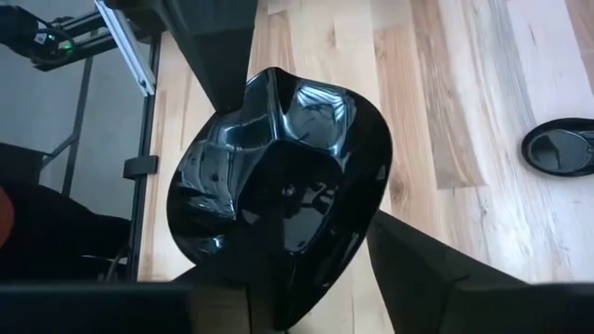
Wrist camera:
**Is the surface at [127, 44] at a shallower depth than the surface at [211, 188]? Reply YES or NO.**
NO.

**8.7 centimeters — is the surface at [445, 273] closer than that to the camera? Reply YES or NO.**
YES.

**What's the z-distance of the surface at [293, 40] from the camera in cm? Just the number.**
37.3

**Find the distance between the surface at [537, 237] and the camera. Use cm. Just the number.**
24.4

